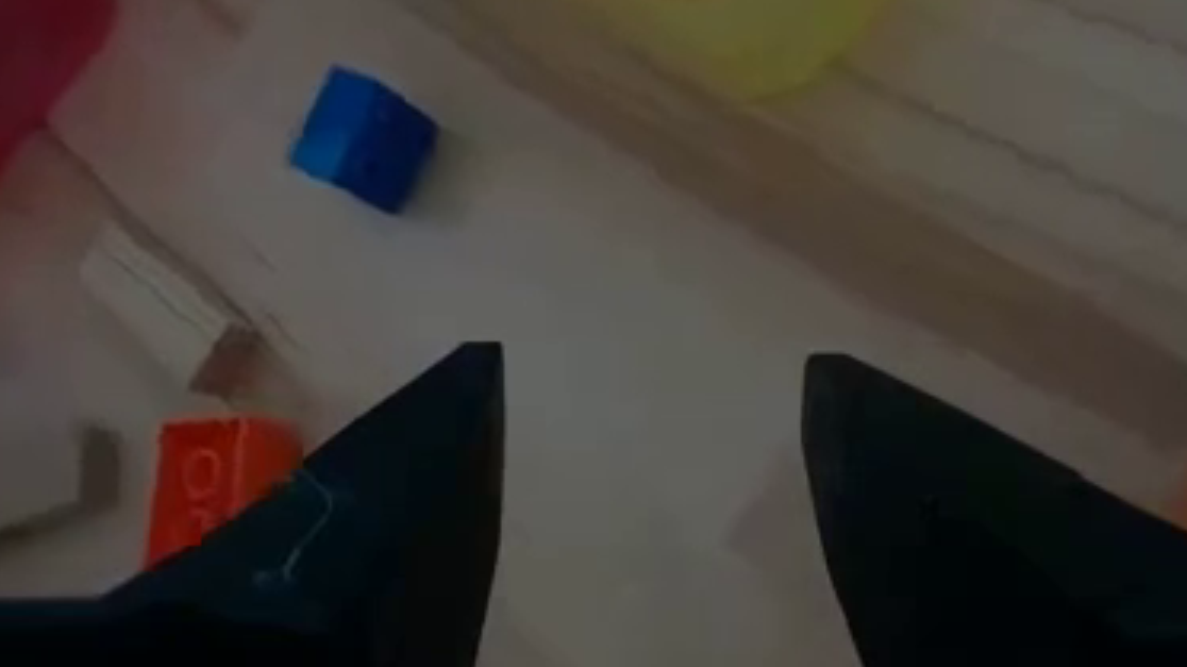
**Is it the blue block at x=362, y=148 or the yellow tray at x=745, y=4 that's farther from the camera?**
I'd go with the blue block.

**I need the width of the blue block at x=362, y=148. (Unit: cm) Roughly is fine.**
About 4 cm.

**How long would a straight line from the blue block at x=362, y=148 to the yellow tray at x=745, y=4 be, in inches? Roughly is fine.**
I'd say 5 in.

